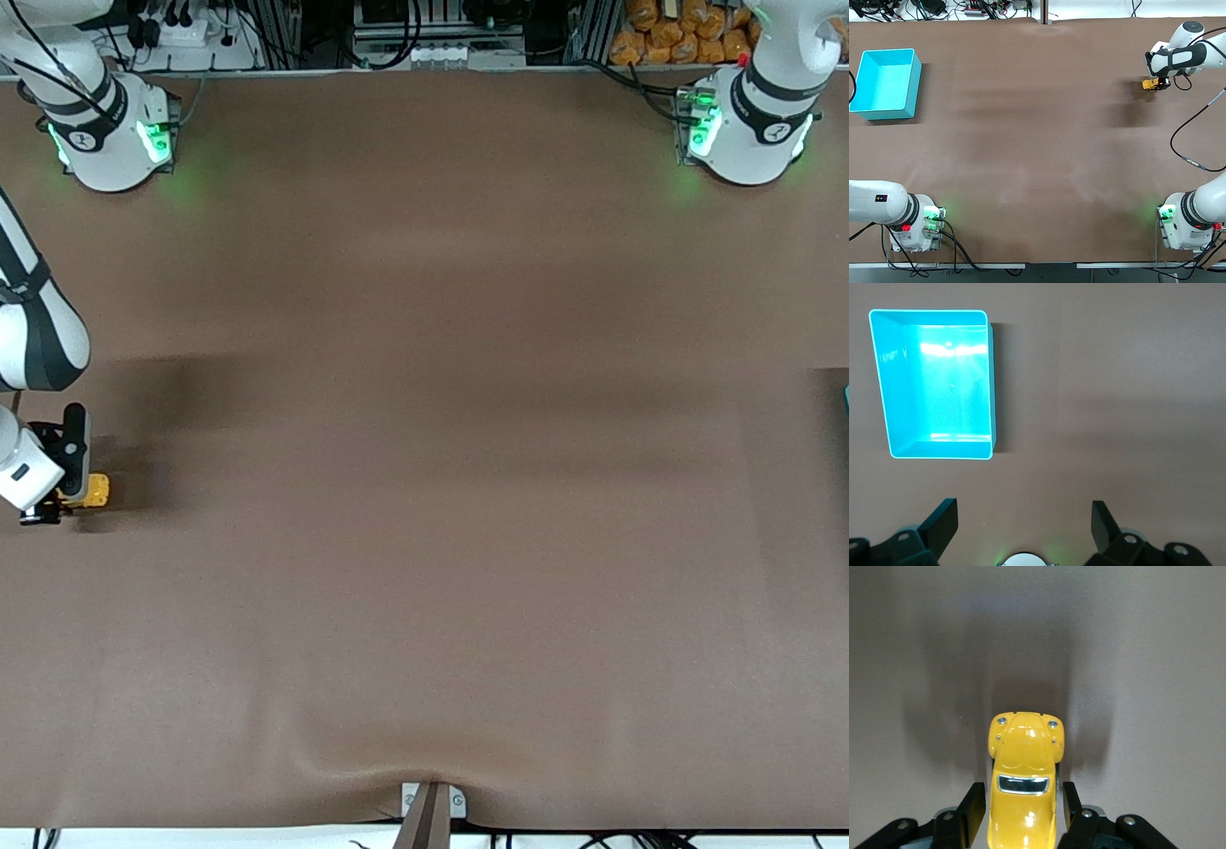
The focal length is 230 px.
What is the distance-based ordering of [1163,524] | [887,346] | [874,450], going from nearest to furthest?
[887,346] < [874,450] < [1163,524]

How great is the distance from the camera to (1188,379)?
585 mm

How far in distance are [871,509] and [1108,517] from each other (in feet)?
2.594

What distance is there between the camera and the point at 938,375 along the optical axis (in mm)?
582

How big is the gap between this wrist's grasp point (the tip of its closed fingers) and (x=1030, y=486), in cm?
50.4

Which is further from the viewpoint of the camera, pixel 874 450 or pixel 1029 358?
pixel 874 450

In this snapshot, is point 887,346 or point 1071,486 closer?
point 887,346

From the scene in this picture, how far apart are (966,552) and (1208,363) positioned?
2.856 feet

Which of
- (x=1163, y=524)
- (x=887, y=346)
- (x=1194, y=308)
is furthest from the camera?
(x=1163, y=524)

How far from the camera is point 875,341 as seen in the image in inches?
18.75

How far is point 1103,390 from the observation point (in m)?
0.592

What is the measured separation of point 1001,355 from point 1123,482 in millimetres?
484

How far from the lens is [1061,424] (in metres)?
0.612

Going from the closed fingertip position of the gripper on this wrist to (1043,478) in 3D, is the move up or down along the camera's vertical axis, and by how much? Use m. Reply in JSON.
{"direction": "down", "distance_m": 0.084}

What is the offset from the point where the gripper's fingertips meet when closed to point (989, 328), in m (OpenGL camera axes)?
(-0.097, 0.275, -0.327)

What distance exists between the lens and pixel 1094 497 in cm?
66.5

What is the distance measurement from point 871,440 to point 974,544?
0.429 meters

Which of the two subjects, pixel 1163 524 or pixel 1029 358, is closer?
pixel 1029 358

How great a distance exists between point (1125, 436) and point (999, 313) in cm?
45.4

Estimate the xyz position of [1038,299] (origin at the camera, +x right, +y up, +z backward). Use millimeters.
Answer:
(-4, 304, -540)

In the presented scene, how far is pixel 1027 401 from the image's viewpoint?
1.962 ft

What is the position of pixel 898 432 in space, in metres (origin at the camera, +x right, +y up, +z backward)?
(-0.348, -0.012, -0.559)

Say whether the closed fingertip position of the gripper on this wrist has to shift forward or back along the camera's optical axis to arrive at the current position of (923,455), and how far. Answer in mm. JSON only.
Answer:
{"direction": "forward", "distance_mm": 373}

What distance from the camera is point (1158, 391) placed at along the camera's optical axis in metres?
0.592

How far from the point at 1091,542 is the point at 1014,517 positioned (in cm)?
25.0

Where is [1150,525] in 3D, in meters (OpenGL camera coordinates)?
(0.338, -0.300, -0.689)

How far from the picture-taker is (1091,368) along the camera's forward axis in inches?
22.76
